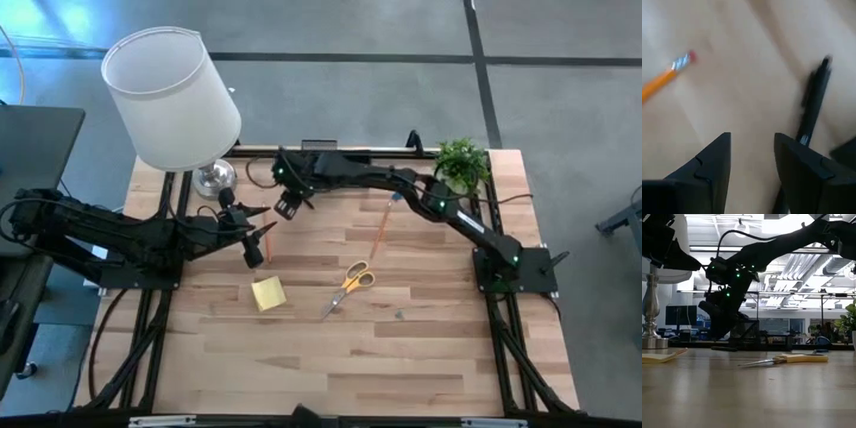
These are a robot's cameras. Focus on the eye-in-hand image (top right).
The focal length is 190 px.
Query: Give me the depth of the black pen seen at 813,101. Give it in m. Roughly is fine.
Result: It's roughly 0.14 metres from the lens.
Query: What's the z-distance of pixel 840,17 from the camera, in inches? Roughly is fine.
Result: 6 inches or so.
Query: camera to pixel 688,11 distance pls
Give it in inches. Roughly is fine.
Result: Looks like 6 inches.
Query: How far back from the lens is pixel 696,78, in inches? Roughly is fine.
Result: Close to 6 inches.
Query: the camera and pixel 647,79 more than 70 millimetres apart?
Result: Yes
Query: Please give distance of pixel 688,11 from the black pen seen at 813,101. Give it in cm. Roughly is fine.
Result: Roughly 12 centimetres.
